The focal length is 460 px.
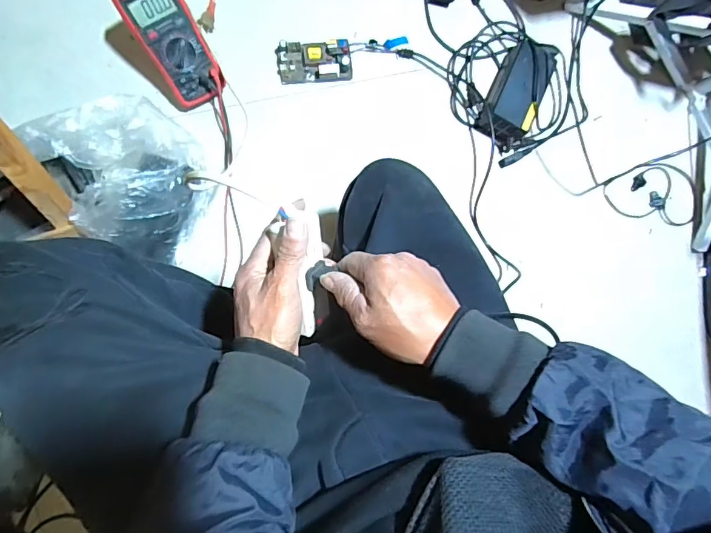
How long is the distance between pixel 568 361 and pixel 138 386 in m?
0.340

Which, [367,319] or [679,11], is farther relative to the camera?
[679,11]

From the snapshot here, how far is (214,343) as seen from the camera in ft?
1.487

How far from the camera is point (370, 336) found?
1.226ft

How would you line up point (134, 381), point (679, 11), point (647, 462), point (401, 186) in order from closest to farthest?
point (647, 462), point (134, 381), point (401, 186), point (679, 11)

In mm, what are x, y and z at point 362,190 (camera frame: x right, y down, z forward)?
(10, -95, 580)

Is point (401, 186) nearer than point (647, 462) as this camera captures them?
No

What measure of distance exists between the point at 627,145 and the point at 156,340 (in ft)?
3.009

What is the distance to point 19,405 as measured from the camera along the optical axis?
15.21 inches

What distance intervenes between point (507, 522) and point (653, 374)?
2.785 ft

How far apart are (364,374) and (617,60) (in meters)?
0.854

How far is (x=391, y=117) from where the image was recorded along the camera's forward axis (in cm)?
83.5

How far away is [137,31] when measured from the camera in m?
0.702

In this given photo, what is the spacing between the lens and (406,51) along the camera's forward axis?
844mm

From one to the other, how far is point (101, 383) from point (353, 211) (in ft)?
1.064

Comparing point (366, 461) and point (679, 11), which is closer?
point (366, 461)

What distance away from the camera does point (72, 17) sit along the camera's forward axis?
78.0cm

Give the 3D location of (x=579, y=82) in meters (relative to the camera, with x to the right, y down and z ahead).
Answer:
(0.438, -0.359, 0.893)

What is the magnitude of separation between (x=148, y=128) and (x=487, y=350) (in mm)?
576

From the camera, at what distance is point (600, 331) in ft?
3.090

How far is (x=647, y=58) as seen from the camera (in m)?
0.914

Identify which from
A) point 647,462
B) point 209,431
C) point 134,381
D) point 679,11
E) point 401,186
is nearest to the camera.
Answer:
point 647,462

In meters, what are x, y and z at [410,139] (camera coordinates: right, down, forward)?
(0.100, -0.229, 0.836)
